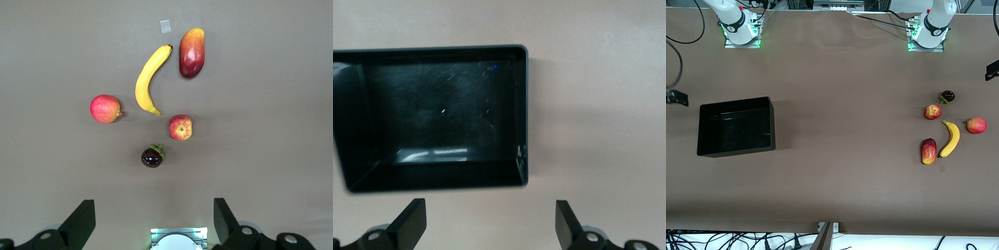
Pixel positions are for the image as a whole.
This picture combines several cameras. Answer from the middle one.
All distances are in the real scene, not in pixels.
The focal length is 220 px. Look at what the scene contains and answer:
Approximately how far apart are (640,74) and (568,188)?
292mm

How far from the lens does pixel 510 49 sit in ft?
1.183

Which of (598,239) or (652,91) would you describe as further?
(652,91)

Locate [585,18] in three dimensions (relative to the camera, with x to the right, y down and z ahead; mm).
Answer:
(164, -201, 411)

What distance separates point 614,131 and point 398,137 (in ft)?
1.527

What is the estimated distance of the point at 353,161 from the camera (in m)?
0.417

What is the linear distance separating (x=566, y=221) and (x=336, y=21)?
20.03 inches

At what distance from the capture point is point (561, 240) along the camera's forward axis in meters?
0.132

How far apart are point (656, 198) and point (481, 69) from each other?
51.3cm

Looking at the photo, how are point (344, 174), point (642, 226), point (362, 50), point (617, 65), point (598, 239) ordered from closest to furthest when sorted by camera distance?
1. point (598, 239)
2. point (362, 50)
3. point (344, 174)
4. point (617, 65)
5. point (642, 226)

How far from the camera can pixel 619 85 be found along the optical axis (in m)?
0.445

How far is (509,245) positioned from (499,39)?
48.6cm

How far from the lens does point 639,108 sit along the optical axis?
458 millimetres

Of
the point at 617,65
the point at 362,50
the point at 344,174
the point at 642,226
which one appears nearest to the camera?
the point at 362,50

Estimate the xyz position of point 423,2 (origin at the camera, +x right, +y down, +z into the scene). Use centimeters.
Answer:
(-13.7, -22.3, 40.4)

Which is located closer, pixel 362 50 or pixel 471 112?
pixel 362 50

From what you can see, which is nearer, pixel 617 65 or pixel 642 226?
pixel 617 65

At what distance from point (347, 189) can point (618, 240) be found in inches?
24.49

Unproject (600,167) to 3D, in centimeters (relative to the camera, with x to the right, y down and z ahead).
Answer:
(22.9, 9.6, 49.4)

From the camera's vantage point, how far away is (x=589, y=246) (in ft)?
0.318

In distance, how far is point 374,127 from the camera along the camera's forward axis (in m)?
0.470

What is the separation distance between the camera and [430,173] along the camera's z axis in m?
0.453

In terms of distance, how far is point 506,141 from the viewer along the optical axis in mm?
478
